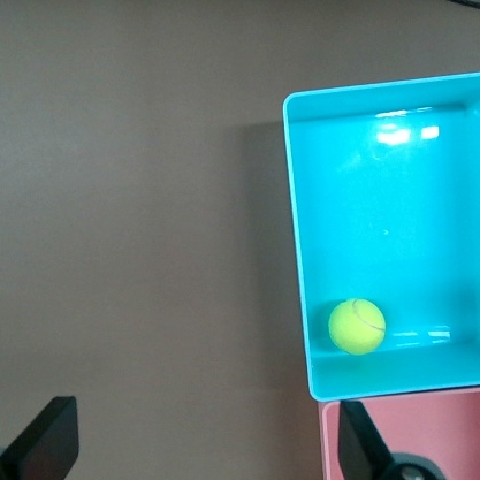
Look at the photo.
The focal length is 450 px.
Prompt: The tennis ball — how wide is it in reality?
Response: 64 mm

Prompt: Find the distance between the tennis ball at pixel x=357, y=326 and the blue bin at pixel x=411, y=170.
Response: 201 mm

